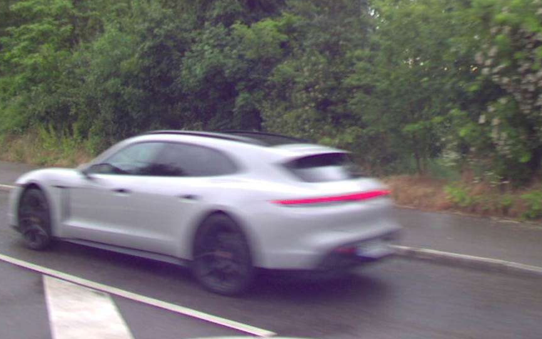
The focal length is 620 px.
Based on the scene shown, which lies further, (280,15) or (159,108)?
(159,108)

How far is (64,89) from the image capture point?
22.5 meters

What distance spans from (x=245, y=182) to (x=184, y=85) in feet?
41.1

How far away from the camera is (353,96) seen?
15.3 meters

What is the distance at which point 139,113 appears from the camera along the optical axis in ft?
66.2

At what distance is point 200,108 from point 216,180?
1300 centimetres

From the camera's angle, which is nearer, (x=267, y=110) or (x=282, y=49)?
(x=267, y=110)

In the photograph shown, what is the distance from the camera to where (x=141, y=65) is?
1876 centimetres

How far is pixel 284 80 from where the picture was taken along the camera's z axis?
639 inches

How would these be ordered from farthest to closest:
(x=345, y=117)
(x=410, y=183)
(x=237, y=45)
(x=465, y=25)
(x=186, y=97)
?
(x=186, y=97)
(x=237, y=45)
(x=345, y=117)
(x=465, y=25)
(x=410, y=183)

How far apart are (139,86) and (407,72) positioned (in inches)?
409

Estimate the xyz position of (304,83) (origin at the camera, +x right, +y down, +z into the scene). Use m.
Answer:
(0.83, -2.07, 15.41)

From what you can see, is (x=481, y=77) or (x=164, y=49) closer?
(x=481, y=77)

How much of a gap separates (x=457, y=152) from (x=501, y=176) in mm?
1010

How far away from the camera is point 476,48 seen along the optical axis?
34.1 feet

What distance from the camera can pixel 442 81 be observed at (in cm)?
1175

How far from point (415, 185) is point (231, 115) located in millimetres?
12236

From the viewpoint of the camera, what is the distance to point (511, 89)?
1091cm

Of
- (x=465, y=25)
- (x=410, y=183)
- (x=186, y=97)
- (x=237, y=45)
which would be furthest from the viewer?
(x=186, y=97)

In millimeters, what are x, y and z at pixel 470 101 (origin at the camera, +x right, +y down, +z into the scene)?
(3684, -1231, 11503)

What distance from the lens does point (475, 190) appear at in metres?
10.3

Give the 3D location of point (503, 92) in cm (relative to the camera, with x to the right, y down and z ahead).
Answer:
(410, -133, 1099)

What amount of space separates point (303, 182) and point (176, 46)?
13206 millimetres
